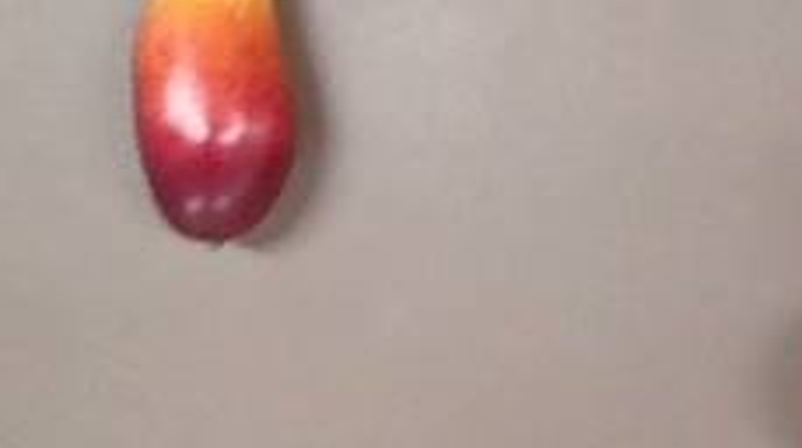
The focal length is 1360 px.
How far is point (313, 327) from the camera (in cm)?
60.5
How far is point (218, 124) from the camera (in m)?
0.547
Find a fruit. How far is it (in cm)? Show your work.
Position in the image: (215, 106)
Edges: (134, 96), (292, 96)
Size in the image = 292 - 134 = 158 px
Real size ≈ 6.3 cm
Depth = focal length × real size / size in the image = 1360 × 6.3 / 158 = 54.2 cm
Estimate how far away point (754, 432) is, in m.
0.584
